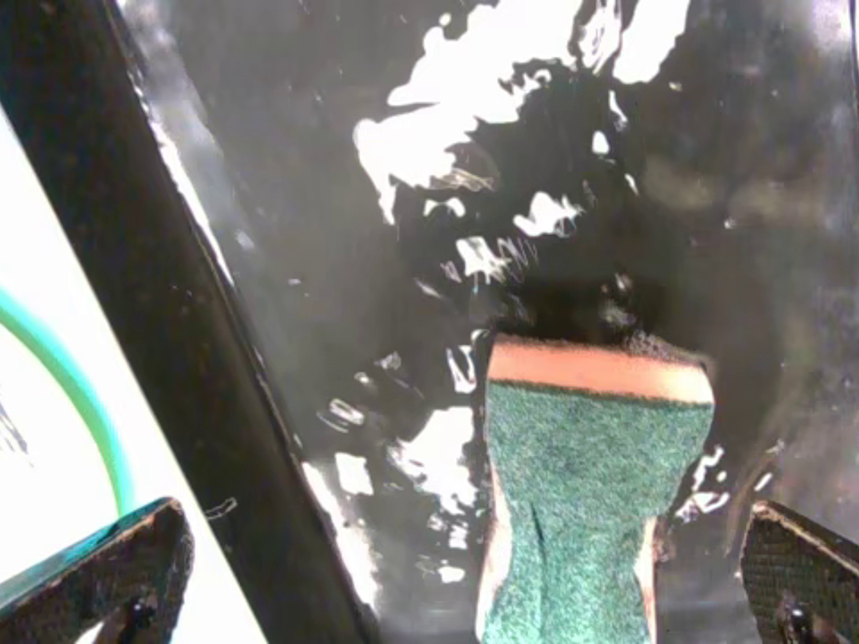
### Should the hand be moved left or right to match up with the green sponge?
Right

